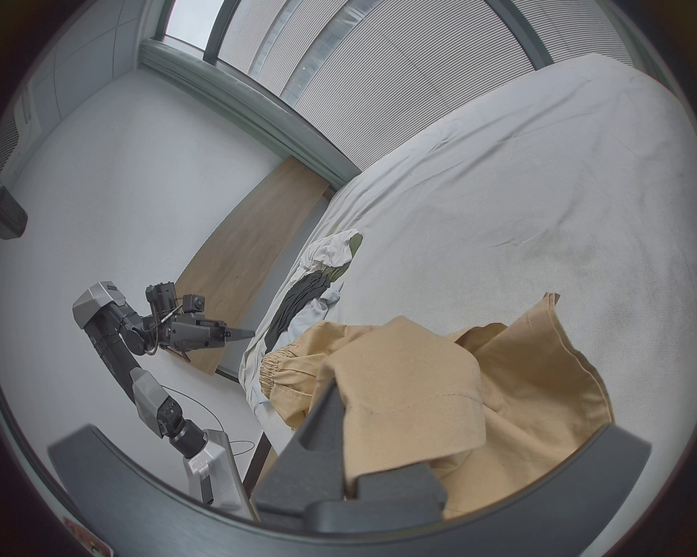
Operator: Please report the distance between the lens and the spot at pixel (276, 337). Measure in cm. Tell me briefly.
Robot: From where the picture was taken, the spot at pixel (276, 337) is about 56.0 cm away.
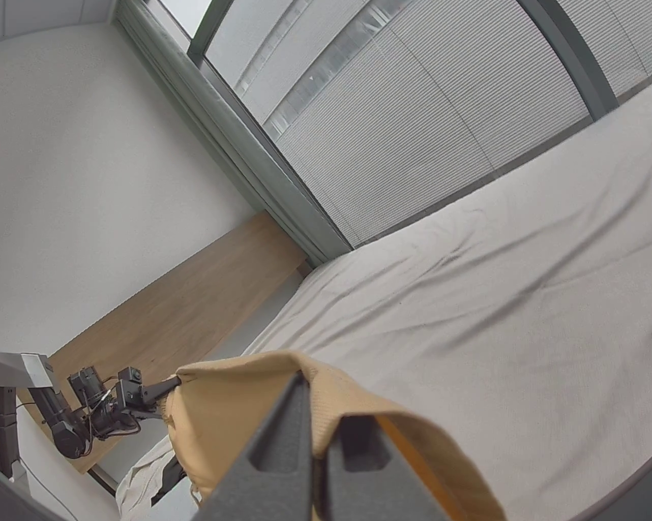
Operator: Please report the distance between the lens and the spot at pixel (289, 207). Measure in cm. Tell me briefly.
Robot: From where the picture was taken, the spot at pixel (289, 207) is about 141.3 cm away.
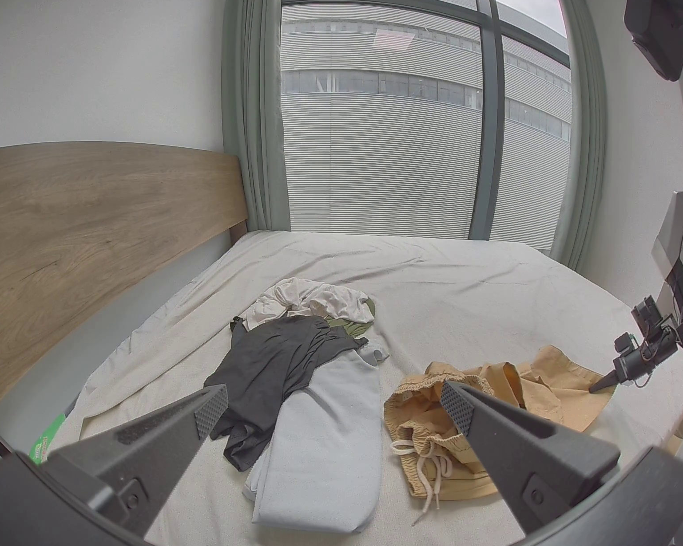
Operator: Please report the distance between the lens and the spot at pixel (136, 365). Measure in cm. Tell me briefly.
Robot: From where the picture was taken, the spot at pixel (136, 365) is about 35.8 cm away.
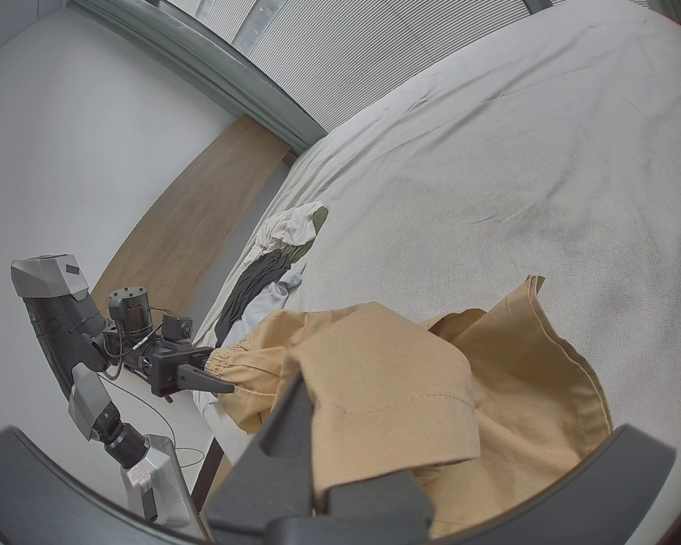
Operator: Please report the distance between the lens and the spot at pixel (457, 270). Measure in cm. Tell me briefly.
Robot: From where the picture was taken, the spot at pixel (457, 270) is about 25.3 cm away.
